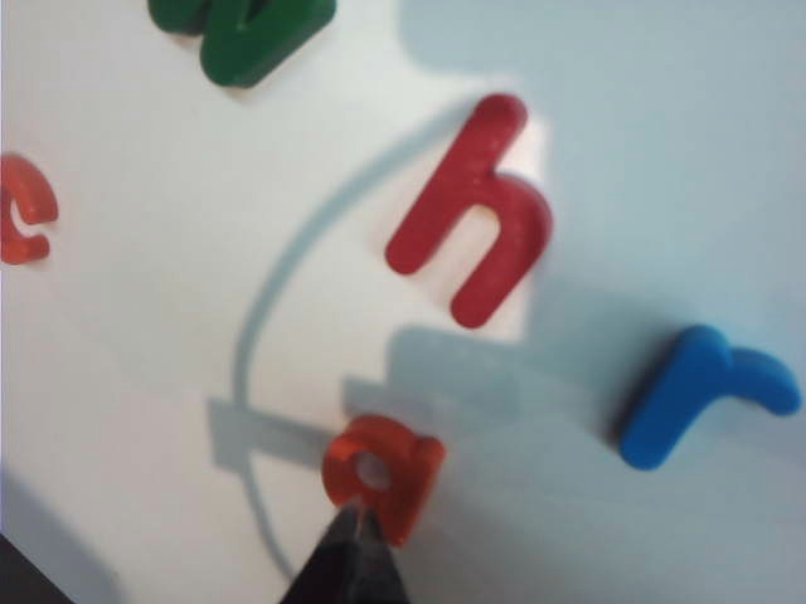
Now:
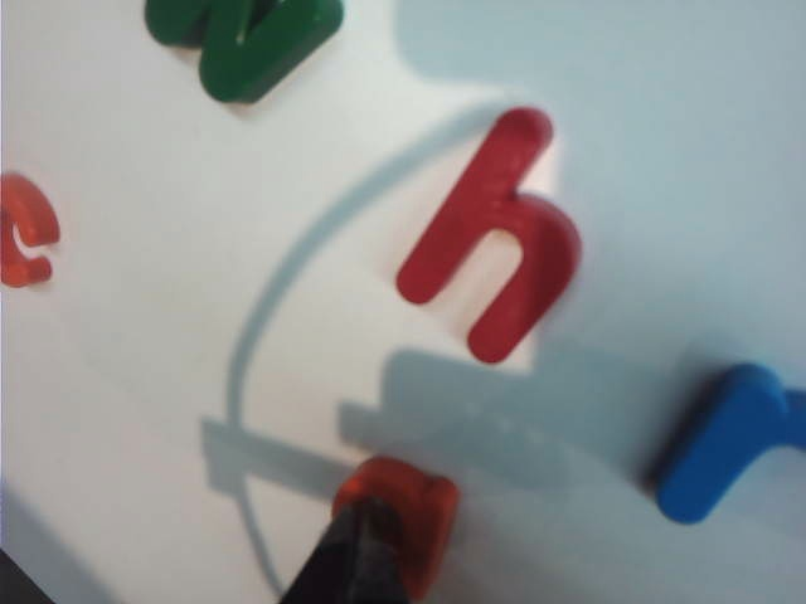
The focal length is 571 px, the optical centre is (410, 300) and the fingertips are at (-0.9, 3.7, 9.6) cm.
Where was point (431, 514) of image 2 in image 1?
[420, 470]
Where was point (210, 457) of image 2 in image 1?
[216, 436]
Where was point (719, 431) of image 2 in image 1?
[673, 383]
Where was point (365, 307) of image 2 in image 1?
[358, 280]
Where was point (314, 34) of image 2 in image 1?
[310, 24]
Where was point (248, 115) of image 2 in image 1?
[247, 99]
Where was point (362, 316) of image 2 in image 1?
[354, 288]
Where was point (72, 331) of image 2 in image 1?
[71, 309]
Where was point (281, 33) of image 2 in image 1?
[280, 22]
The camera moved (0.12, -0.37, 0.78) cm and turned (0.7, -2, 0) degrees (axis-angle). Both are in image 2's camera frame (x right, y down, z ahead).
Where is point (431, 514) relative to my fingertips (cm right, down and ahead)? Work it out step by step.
In image 1: (420, 470)
Lens distortion: small
Without the rotation = (420, 470) rotated by (-0.7, 2, 0) degrees = (440, 478)
Parallax in y = 478 - 514 = -36 px
Pixels from centre = 478 - 300 = 178 px
Depth = (focal length · move down - pixels from centre · move ahead) / parallax = (571 · (-0.37) - 178 · 0.78) / (-36) = (-211.27 - 138.84) / (-36) = -350.11 / (-36) = 9.7 cm
Right of the camera = (x - centre x) · depth / focal length = (431 - 410) · 9.7 / 571 = 0.4 cm
Down from the camera = (y - centre y) · depth / focal length = (514 - 300) · 9.7 / 571 = 3.6 cm
From the fingertips = (right, down, depth) - fingertips = (0.4, 3.6, 9.7) - (-0.9, 3.7, 9.6) = (1.3, -0.1, 0.1) cm
Between the fingers? yes
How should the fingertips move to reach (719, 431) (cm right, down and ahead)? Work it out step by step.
In image 1: (673, 383)
Lens distortion: small
Without the rotation = (673, 383) rotated by (-0.7, 2, 0) degrees = (698, 392)
Parallax in y = 392 - 431 = -39 px
Pixels from centre = 392 - 300 = 92 px
Depth = (focal length · move down - pixels from centre · move ahead) / parallax = (571 · (-0.37) - 92 · 0.78) / (-39) = (-211.27 - 71.76) / (-39) = -283.03 / (-39) = 7.3 cm
Right of the camera = (x - centre x) · depth / focal length = (719 - 410) · 7.3 / 571 = 4.0 cm
Down from the camera = (y - centre y) · depth / focal length = (431 - 300) · 7.3 / 571 = 1.7 cm
From the fingertips = (right, down, depth) - fingertips = (4.0, 1.7, 7.3) - (-0.9, 3.7, 9.6) = (4.9, -2.0, -2.3) cm
Between the fingers? no
